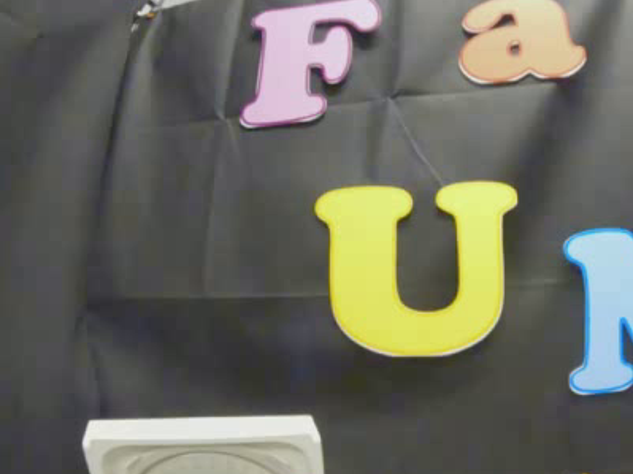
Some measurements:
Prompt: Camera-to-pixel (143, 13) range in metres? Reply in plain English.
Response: Along the camera's viewing axis, pixel (143, 13) is 1.262 m out.

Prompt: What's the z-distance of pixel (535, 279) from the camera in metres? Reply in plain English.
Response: Along the camera's viewing axis, pixel (535, 279) is 0.837 m out.

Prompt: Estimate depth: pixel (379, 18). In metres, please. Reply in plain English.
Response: The camera depth at pixel (379, 18) is 1.045 m.

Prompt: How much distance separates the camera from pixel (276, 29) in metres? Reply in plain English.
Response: From the viewpoint of this photo, pixel (276, 29) is 1.121 m away.

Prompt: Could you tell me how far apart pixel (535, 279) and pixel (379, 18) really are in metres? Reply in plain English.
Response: Pixel (379, 18) lies at a distance from pixel (535, 279) of about 0.733 m.

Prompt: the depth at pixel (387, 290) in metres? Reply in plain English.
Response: Pixel (387, 290) appears at a camera distance of 0.910 m.

